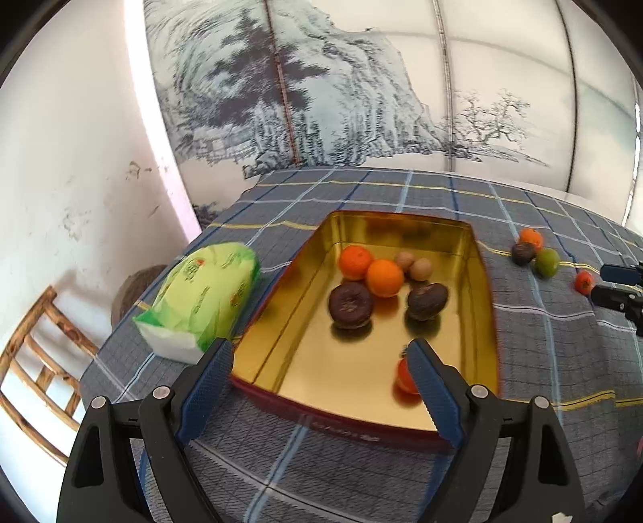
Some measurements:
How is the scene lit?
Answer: The scene is brightly lit, with the pale wall on the left looking washed out.
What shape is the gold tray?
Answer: The gold tray is rectangular with rounded corners.
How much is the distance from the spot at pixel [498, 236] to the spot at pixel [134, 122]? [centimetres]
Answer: Taking depth into account, the spot at pixel [498, 236] and the spot at pixel [134, 122] are 115.4 cm apart.
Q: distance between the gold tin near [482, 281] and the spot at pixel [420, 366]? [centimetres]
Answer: Straight-line distance, the gold tin near [482, 281] to the spot at pixel [420, 366]: 14.5 cm.
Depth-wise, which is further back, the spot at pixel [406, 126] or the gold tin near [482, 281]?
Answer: Looking at the spot at pixel [406, 126] and the gold tin near [482, 281], the one further back is the spot at pixel [406, 126].
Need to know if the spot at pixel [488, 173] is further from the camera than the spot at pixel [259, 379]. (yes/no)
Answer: yes
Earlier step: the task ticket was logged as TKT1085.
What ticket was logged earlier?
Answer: TKT1085
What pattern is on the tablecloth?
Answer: A plaid check pattern
